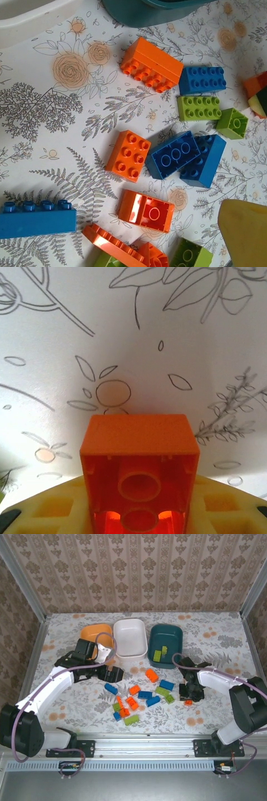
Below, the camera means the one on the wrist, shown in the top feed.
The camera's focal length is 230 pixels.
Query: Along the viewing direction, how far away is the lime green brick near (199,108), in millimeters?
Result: 295
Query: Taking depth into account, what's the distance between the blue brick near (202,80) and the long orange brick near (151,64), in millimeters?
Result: 86
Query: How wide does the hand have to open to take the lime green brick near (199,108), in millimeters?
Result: 31
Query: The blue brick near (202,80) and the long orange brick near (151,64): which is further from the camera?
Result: blue brick
